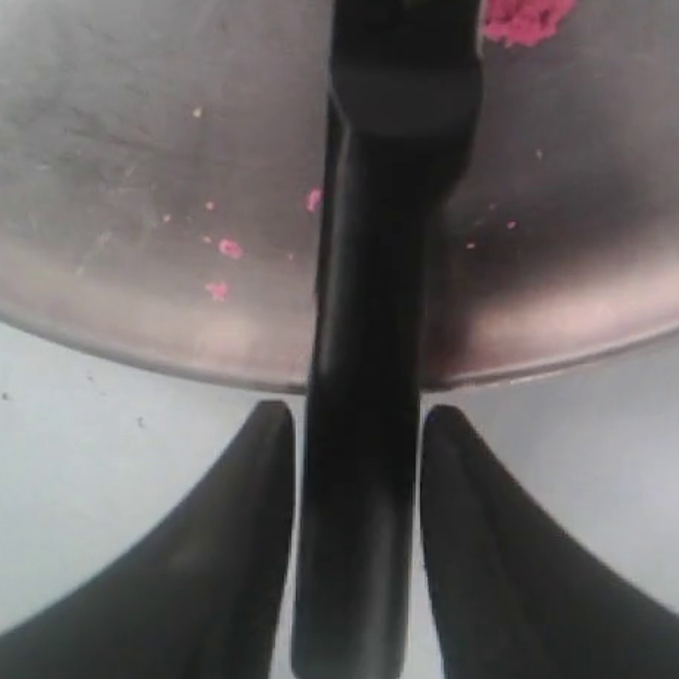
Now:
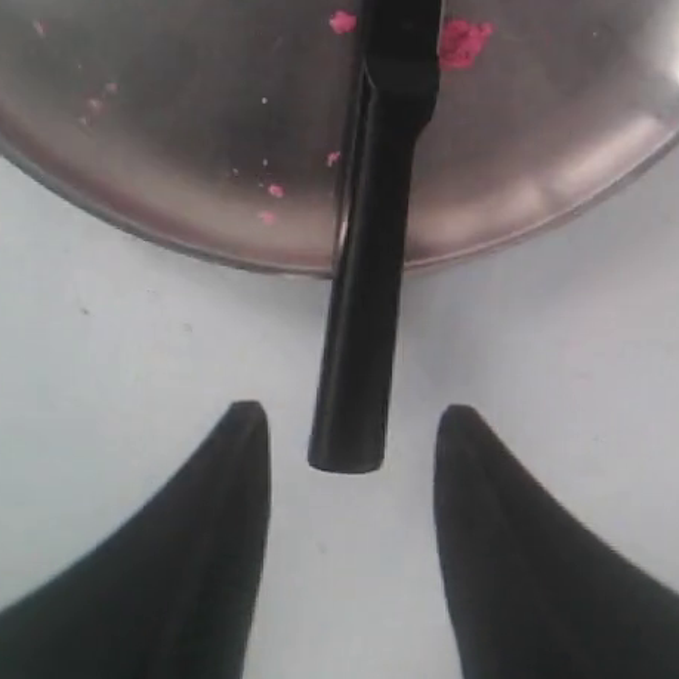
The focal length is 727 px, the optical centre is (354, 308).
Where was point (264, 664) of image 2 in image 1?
out of view
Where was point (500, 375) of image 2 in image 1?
[631, 476]
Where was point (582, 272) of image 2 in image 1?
out of view
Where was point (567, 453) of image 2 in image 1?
out of view
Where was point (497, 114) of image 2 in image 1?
[622, 64]
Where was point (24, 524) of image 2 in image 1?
out of view
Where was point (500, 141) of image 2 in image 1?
[627, 114]
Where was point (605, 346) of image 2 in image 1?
out of view
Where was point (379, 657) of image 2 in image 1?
out of view
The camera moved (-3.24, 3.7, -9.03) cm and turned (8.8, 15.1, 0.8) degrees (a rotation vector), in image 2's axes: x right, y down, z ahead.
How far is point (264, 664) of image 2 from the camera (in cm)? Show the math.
In image 1: out of view, so can't triangulate
Depth by eye ≈ 27.9 cm
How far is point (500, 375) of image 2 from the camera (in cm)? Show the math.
In image 1: (631, 476)
Lens distortion: small
Corrected for the turn = (631, 476) rotated by (-8.8, -15.1, -0.8) degrees = (438, 582)
Shift in y = 582 - 375 = 207 px
Pixels from centre = 582 - 308 = 274 px
Depth = (focal length × move down - pixels from centre × move ahead) / shift = (727 × 3.7 - 274 × (-9.03)) / 207 = (2689.9 - (-2474.22)) / 207 = 5164.12 / 207 = 24.9 cm
